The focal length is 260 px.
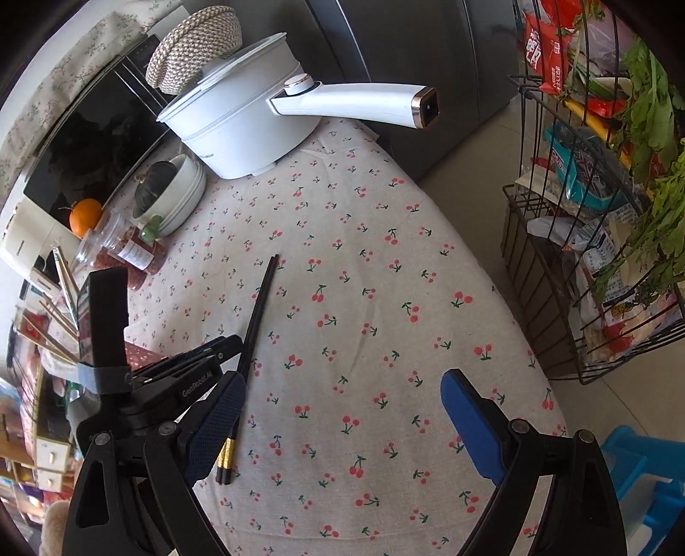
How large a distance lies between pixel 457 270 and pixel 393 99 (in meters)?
0.157

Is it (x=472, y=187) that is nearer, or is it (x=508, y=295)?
(x=508, y=295)

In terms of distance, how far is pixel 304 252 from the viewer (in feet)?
0.883

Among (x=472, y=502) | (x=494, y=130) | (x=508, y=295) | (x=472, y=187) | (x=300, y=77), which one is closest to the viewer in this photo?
(x=472, y=502)

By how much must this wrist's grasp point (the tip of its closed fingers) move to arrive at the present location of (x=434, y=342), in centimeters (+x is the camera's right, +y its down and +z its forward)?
(6.6, -0.6, 5.8)

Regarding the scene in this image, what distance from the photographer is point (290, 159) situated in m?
0.350

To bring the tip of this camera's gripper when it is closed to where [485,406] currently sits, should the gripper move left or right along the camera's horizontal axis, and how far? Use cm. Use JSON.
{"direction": "right", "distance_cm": 5.0}

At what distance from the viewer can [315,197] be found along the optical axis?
29.7 cm

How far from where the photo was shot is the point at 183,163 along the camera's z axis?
1.117 feet

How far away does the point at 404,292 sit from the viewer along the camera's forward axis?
0.213 m

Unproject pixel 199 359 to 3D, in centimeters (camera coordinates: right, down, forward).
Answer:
(-11.1, 4.5, 17.7)

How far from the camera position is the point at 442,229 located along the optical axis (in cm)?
22.3

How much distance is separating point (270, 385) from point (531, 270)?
1.228 ft

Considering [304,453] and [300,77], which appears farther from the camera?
[300,77]

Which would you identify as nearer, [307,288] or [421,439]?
[421,439]

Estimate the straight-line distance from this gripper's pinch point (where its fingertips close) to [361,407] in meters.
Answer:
0.075

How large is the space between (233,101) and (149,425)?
34.4cm

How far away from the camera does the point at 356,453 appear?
0.174m

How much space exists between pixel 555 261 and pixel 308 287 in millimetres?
305

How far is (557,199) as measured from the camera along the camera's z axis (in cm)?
21.8

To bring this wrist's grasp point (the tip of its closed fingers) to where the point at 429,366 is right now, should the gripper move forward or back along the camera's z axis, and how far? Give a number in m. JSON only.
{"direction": "forward", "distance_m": 0.053}

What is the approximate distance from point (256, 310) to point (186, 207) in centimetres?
26.8

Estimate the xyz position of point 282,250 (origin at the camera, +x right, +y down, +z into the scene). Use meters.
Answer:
(-0.069, -0.056, 0.282)

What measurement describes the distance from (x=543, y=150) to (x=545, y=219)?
0.379ft

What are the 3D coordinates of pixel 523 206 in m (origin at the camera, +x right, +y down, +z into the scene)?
(0.257, -0.136, 0.297)

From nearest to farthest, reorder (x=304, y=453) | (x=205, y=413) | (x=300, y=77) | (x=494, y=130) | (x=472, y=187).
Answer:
(x=205, y=413), (x=304, y=453), (x=300, y=77), (x=472, y=187), (x=494, y=130)

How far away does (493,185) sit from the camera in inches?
21.85
